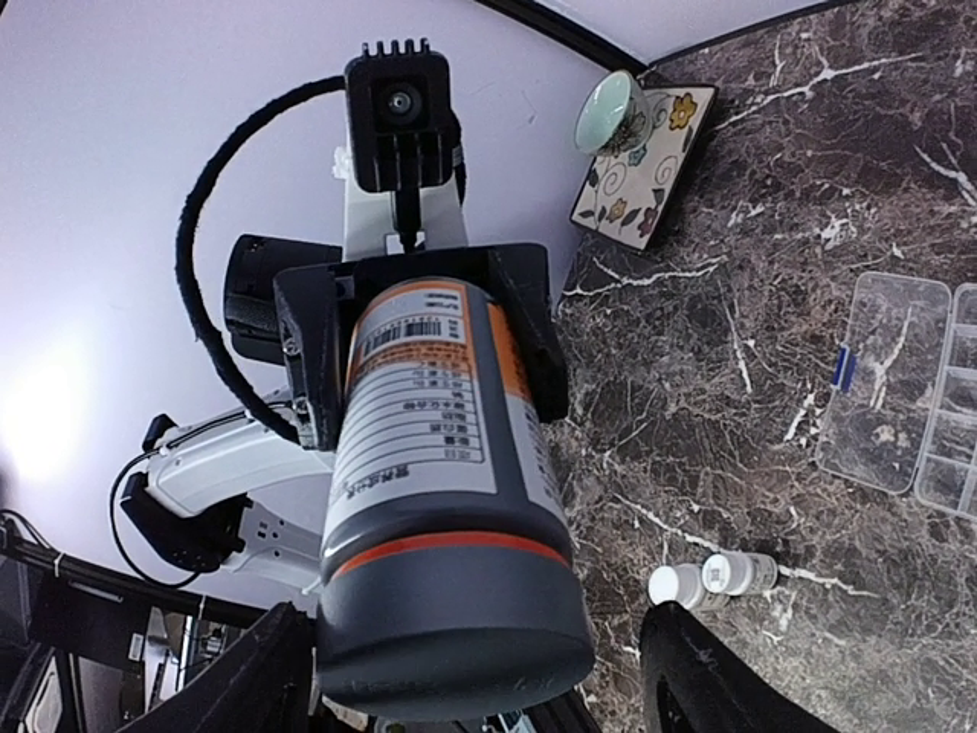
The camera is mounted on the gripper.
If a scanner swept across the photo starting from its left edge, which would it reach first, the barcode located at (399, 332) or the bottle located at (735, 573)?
the barcode
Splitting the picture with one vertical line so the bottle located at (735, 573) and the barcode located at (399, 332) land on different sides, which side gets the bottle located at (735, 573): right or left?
right
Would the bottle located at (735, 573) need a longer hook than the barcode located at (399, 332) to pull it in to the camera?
yes
